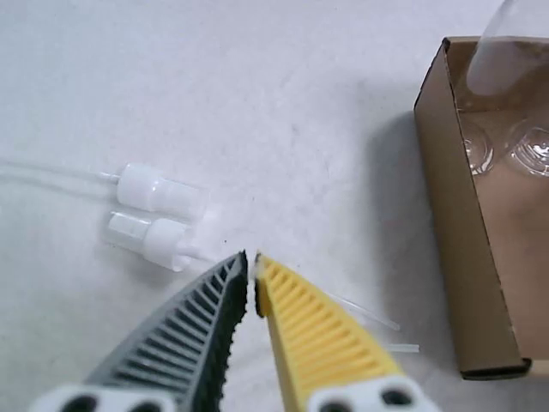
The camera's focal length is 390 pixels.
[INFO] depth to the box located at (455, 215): 22 cm
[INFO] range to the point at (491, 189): 26 cm
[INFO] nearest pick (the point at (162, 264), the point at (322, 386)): the point at (322, 386)
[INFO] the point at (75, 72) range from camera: 32 cm
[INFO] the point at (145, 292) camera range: 23 cm
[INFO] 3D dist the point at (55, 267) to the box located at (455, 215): 24 cm
